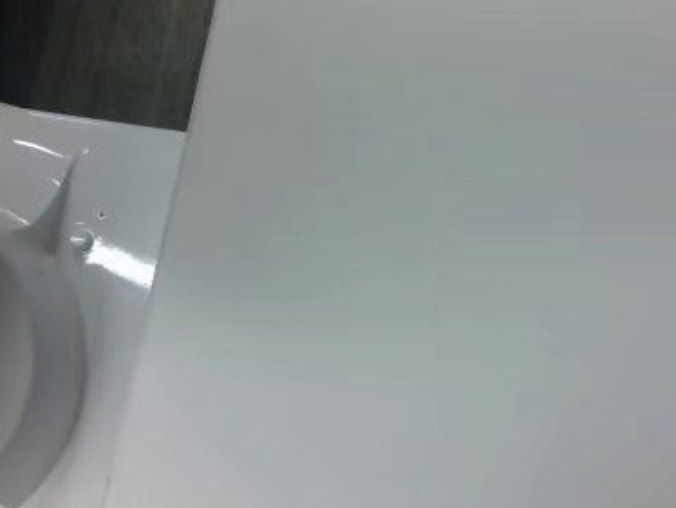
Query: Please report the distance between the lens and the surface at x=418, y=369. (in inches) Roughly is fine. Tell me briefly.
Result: Somewhere near 8 inches.
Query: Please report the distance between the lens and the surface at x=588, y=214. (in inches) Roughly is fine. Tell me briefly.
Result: Somewhere near 8 inches.
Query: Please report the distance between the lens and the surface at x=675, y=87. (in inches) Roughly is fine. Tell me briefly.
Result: Somewhere near 8 inches.
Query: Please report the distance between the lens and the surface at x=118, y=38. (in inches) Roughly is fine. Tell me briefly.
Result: Somewhere near 42 inches.
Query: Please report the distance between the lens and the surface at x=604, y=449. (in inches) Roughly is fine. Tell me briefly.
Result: Somewhere near 8 inches.
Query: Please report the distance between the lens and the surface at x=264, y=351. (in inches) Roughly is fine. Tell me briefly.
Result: Somewhere near 8 inches.
